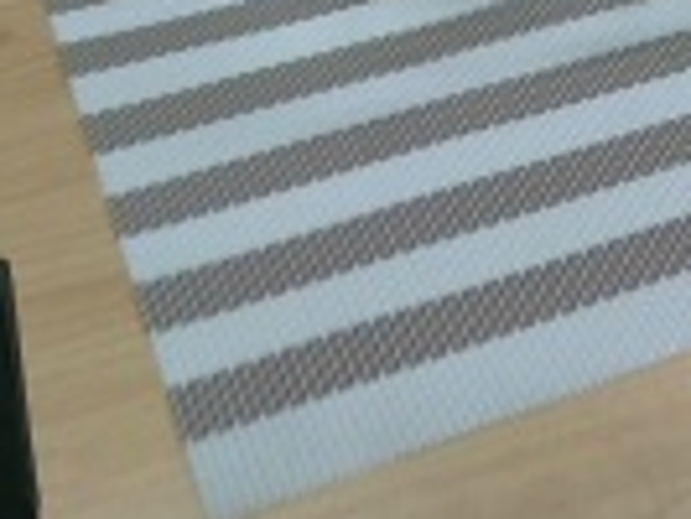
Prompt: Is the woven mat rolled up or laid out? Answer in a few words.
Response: Laid out flat

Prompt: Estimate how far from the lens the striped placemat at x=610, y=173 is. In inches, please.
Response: 8.1

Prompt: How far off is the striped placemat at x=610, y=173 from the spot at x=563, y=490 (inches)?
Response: 2.6

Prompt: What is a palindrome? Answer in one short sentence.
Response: A palindrome is a word or phrase that reads the same forwards and backwards.

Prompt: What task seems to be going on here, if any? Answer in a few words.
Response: No clear task is visible

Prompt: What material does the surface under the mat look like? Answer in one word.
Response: Wood

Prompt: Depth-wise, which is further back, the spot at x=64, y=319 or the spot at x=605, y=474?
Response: spot at x=64, y=319

